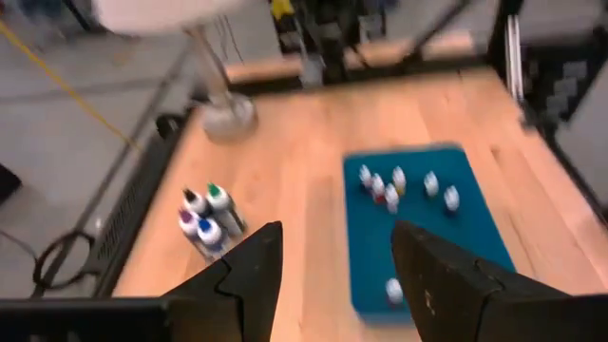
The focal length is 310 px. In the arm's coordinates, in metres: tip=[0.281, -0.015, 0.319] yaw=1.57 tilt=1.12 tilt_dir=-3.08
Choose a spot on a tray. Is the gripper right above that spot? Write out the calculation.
Tray: at (414, 211)
Where the gripper would land: below the image
Error right in the image ≈ 0.117 m
Error up in the image ≈ 0.229 m
Image right, in the arm's axes = (cos(yaw), sin(yaw)) = (cos(1.57), sin(1.57)) = (0.001, 1.000)
Image up, in the arm's axes = (-sin(yaw), cos(yaw)) = (-1.000, 0.001)
Move = error right × image right + error up × image up = 0.117 × (0.001, 1.000) + 0.229 × (-1.000, 0.001) = (-0.229, 0.117) m
Target = tip + move = (0.281, -0.015) + (-0.229, 0.117) = (0.052, 0.102) m
Distance to move = √((-0.229)² + 0.117²) = 0.257 m
Lined up (within 0.02 m)? 0.257 ≥ 0.02, so no
